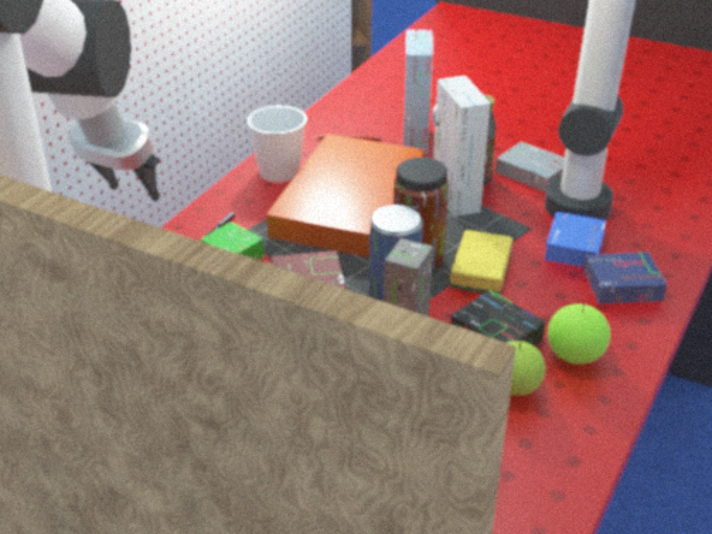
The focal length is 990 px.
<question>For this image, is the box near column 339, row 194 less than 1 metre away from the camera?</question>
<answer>No</answer>
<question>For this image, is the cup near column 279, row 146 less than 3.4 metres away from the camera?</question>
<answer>Yes</answer>
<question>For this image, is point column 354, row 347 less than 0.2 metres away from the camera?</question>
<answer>No</answer>
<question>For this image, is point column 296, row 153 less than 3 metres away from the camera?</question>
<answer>Yes</answer>
